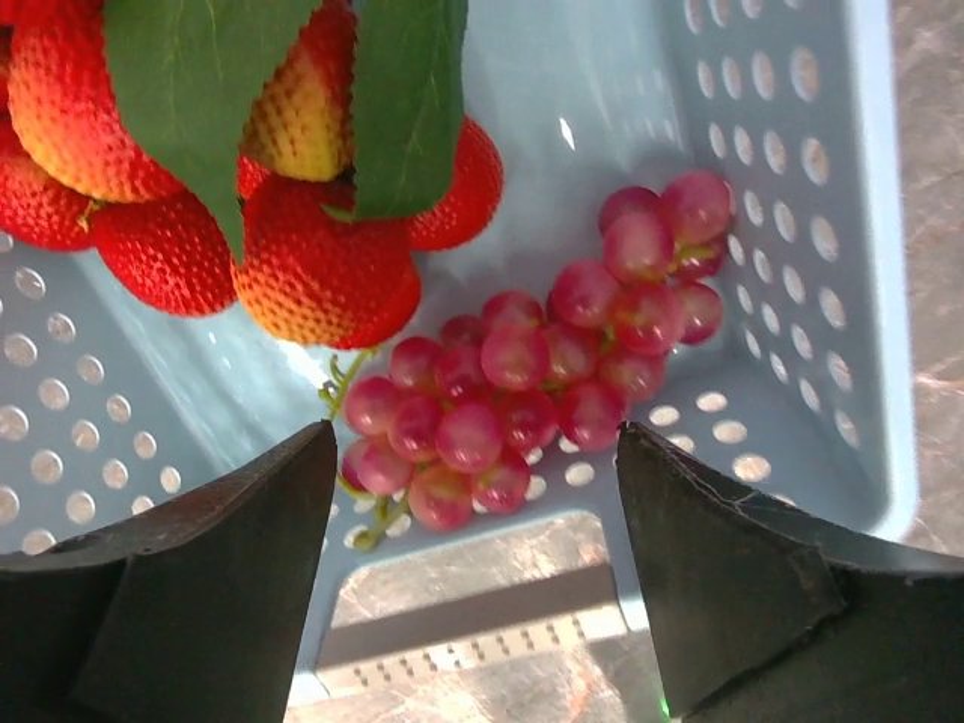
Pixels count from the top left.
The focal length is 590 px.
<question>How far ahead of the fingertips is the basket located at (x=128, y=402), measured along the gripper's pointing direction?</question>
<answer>Estimated 32 mm.</answer>
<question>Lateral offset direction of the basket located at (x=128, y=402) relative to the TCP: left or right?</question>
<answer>I'm going with left.</answer>
